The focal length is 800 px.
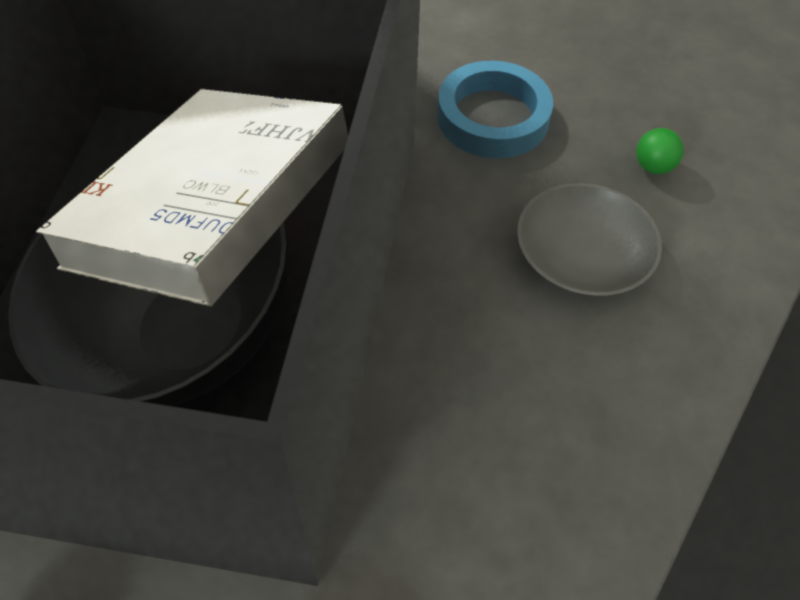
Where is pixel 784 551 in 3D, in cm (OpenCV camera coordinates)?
(60.5, 39.6, 125.2)

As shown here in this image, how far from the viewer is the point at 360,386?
0.582 m

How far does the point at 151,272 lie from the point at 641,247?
1.286 feet

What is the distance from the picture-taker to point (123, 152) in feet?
2.334

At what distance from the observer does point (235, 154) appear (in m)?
0.514

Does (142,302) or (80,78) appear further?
(80,78)

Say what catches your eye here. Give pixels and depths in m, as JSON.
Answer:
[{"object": "ball", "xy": [659, 151], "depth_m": 0.682}, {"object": "book", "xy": [198, 194], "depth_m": 0.485}]

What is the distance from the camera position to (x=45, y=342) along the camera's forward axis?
553mm

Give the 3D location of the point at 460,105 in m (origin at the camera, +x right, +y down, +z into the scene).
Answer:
(0.058, -0.185, 0.758)

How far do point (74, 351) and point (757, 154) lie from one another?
0.606 meters

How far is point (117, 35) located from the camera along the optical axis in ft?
2.204

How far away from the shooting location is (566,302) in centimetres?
63.2

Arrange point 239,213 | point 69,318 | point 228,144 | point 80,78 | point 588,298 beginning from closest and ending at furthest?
1. point 239,213
2. point 228,144
3. point 69,318
4. point 588,298
5. point 80,78

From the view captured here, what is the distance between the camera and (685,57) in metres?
0.803

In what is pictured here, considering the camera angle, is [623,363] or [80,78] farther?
[80,78]

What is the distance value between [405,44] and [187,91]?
0.824 ft

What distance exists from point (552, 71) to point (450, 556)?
0.491 meters

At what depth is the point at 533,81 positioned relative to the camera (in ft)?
2.437
